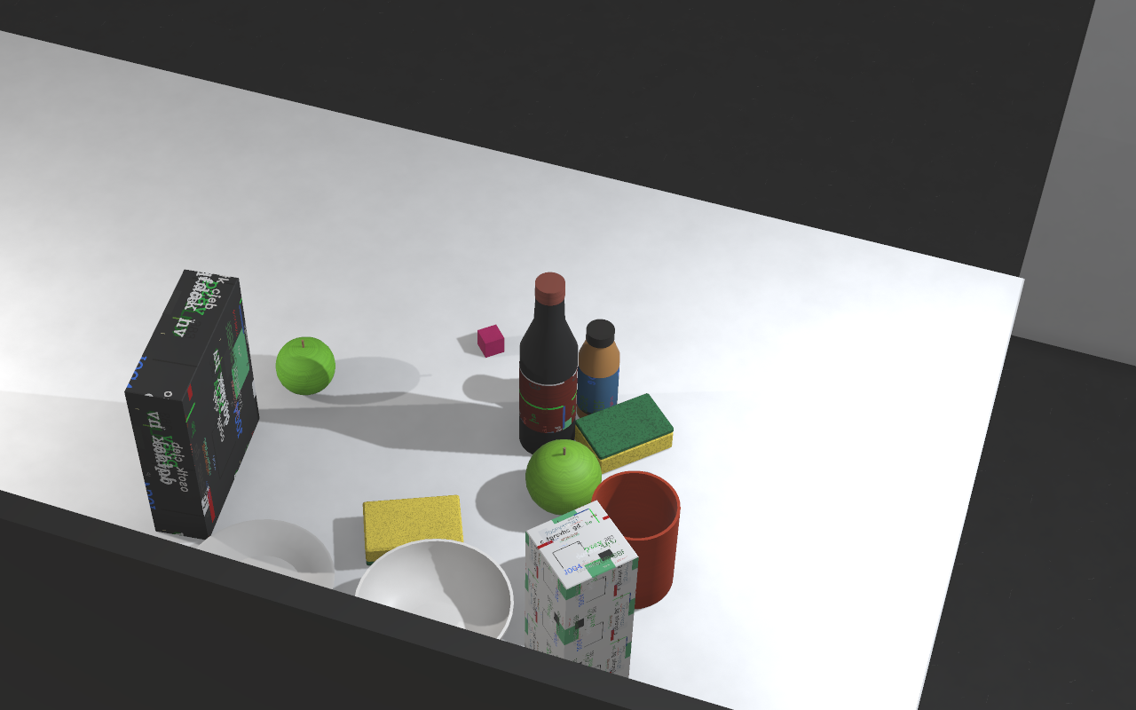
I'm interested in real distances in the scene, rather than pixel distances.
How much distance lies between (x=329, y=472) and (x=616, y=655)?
1.334 feet

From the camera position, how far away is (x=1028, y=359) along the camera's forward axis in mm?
3405

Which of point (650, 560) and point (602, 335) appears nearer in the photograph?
point (650, 560)

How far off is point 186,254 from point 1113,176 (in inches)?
65.19

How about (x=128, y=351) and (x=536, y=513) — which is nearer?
(x=536, y=513)

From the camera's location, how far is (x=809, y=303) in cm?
215.4

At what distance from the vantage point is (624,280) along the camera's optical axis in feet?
7.129

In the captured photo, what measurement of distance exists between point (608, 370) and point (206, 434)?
42.0 centimetres

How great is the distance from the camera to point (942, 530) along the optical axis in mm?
1931

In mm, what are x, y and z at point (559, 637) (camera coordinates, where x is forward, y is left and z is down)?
(1677, 8, 253)

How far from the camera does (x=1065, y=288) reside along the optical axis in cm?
332.4

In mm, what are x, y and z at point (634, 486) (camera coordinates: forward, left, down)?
(1846, -65, 130)

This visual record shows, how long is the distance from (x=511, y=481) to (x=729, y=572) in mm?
250

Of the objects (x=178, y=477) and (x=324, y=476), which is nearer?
(x=178, y=477)

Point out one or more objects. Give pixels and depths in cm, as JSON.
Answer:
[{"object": "bottle", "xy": [548, 369], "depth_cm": 188.6}]

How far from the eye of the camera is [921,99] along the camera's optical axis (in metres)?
3.913

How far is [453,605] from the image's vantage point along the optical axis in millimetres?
1848

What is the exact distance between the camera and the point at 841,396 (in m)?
2.056
